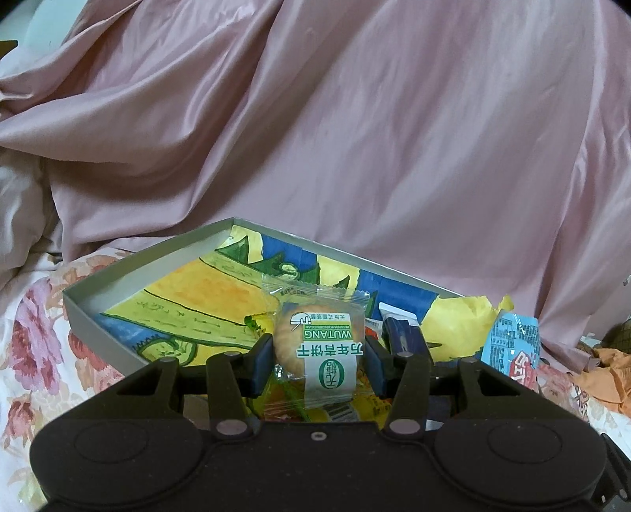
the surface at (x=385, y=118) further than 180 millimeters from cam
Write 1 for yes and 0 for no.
1
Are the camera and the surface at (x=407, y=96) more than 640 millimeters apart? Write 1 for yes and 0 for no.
0
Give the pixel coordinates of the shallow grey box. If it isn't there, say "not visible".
(x=102, y=291)
